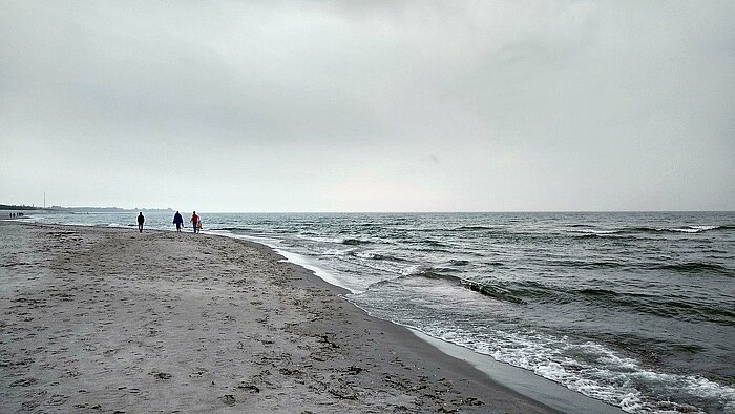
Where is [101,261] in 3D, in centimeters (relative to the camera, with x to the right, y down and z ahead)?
(-1148, 233, 1653)

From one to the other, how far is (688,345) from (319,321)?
8.67 m

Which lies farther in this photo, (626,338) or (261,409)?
(626,338)

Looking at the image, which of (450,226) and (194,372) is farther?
(450,226)

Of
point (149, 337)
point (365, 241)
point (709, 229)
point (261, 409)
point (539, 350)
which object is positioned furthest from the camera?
point (709, 229)

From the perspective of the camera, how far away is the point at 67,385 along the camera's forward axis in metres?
4.96

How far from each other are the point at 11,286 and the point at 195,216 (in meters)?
29.0

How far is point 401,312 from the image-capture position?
11453 mm

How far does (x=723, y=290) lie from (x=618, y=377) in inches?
505

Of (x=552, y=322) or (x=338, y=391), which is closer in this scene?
(x=338, y=391)

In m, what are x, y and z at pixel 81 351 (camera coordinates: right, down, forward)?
(-4.60, 2.32, 6.16)

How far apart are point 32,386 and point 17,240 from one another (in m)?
27.7

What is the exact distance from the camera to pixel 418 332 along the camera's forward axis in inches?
373

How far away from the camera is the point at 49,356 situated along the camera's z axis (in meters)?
5.88

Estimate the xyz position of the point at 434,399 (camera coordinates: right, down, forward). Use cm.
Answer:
(95, 274, 546)

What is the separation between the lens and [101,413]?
4.29 m

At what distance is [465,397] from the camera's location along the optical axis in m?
5.65

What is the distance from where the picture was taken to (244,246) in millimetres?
29250

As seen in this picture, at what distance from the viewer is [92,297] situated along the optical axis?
978cm

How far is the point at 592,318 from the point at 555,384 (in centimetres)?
574

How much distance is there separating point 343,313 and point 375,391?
16.6ft

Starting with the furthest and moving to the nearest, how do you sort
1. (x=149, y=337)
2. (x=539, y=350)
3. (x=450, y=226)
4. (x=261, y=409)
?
1. (x=450, y=226)
2. (x=539, y=350)
3. (x=149, y=337)
4. (x=261, y=409)

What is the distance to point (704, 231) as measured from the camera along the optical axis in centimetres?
4962
